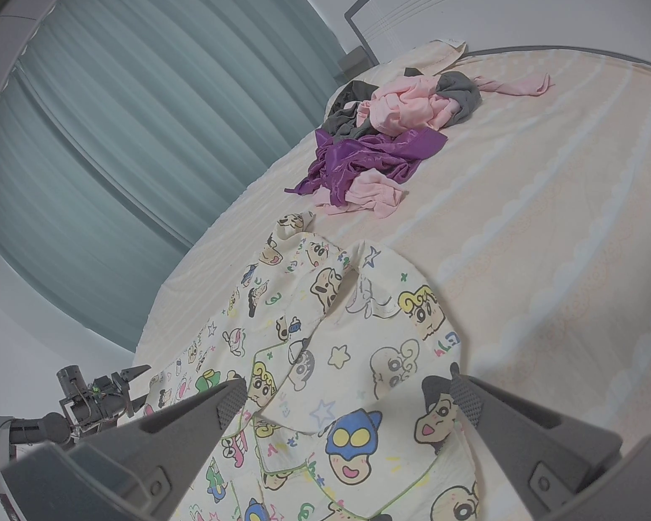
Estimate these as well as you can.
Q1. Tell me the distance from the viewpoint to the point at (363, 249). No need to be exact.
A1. Roughly 21 centimetres from the viewpoint.

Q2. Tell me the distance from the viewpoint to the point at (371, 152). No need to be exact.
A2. Roughly 31 centimetres from the viewpoint.

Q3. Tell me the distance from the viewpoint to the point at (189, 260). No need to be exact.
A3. Roughly 100 centimetres from the viewpoint.

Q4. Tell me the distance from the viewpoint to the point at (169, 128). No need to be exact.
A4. Roughly 109 centimetres from the viewpoint.

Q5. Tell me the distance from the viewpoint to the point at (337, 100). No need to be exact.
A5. Roughly 55 centimetres from the viewpoint.

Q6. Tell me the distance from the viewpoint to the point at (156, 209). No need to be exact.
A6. Roughly 130 centimetres from the viewpoint.

